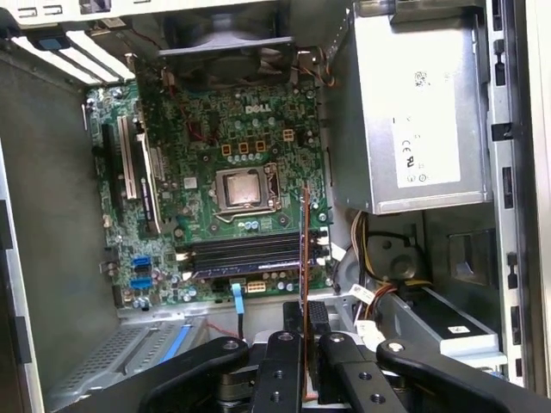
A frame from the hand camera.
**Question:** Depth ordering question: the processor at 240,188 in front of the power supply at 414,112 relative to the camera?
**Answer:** no

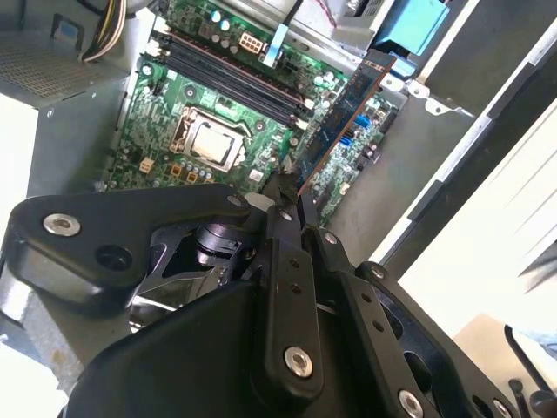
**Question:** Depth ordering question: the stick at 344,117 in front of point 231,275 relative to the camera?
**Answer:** no

